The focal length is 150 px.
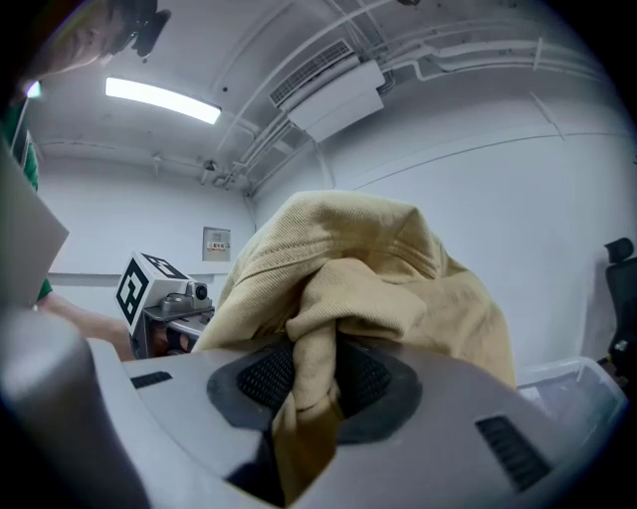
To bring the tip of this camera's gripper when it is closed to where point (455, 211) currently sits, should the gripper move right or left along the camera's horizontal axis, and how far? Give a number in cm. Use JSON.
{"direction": "right", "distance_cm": 106.7}

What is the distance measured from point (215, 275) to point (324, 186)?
81.93 inches

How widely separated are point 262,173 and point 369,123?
1869 millimetres

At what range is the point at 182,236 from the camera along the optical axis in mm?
1745

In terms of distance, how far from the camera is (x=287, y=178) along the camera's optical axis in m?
2.136

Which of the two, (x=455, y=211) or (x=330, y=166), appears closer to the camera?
(x=455, y=211)

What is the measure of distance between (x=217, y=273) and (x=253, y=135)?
204.9 centimetres

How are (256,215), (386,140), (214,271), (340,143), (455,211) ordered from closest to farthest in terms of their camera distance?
(455,211), (386,140), (340,143), (214,271), (256,215)

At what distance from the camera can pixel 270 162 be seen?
2.140 metres

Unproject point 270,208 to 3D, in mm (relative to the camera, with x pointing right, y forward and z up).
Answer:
(-796, 2380, 823)

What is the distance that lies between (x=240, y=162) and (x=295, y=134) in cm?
89.4

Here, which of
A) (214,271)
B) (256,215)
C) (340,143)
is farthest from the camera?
(256,215)

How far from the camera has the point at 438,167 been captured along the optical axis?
95.1 centimetres

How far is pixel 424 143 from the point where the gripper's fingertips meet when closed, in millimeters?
1715

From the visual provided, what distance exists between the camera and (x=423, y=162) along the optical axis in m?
1.026

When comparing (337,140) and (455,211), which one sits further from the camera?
(337,140)

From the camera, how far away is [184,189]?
5.834ft

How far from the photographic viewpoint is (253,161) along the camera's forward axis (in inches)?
75.43

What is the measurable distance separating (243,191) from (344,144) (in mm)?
2038

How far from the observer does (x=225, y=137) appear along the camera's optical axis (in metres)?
1.296

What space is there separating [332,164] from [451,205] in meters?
1.329

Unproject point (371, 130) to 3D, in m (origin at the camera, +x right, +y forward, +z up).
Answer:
(0.590, 1.310, 1.396)

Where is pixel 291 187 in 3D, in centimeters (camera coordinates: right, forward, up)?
(-39.3, 207.1, 103.1)

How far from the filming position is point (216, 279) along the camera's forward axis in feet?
6.883

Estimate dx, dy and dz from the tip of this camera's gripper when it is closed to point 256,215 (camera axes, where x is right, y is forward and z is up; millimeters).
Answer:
(-1154, 2556, 851)

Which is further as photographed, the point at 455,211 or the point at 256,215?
the point at 256,215

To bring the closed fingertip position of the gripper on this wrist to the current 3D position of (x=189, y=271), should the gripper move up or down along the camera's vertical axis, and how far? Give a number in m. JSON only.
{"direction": "down", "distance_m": 0.153}
